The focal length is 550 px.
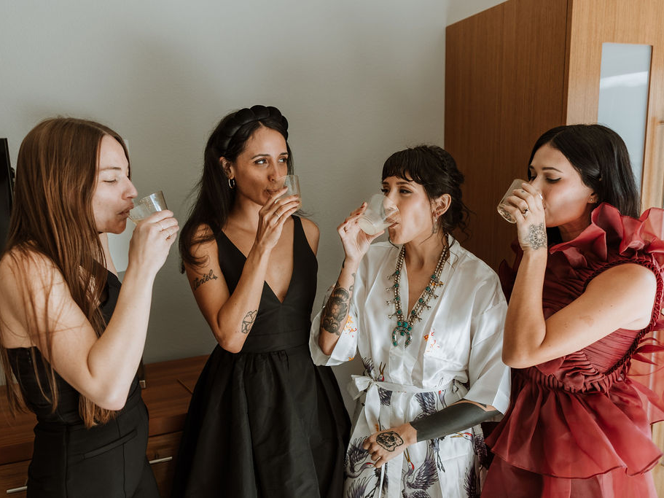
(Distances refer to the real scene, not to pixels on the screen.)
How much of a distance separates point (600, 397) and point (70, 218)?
4.31ft

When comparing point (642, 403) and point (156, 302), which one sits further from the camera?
point (156, 302)

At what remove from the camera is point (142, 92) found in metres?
1.94

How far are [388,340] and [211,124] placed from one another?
1.06 m

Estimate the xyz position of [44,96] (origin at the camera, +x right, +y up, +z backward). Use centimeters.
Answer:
(-96, 51, -182)

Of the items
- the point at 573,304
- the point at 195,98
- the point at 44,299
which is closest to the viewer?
the point at 44,299

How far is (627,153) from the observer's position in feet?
4.65

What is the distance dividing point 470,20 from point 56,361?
1858mm

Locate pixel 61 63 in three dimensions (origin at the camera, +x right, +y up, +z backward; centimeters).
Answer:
(-90, 62, -182)

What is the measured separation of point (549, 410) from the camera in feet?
4.57

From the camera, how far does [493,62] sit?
198 centimetres

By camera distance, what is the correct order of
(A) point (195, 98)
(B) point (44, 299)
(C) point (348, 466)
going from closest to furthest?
(B) point (44, 299) → (C) point (348, 466) → (A) point (195, 98)

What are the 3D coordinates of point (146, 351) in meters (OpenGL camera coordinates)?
(-0.70, -0.39, -2.07)

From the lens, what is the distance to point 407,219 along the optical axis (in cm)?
153

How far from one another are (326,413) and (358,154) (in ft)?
3.60

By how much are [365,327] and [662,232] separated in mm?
815

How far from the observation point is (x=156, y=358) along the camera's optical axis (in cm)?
209

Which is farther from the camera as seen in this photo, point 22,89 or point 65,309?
point 22,89

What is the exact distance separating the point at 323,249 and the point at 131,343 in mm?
1274

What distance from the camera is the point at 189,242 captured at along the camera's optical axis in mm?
1543

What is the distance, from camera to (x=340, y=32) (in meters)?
2.17

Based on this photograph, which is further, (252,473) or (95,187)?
(252,473)

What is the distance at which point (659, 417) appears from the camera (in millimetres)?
1513
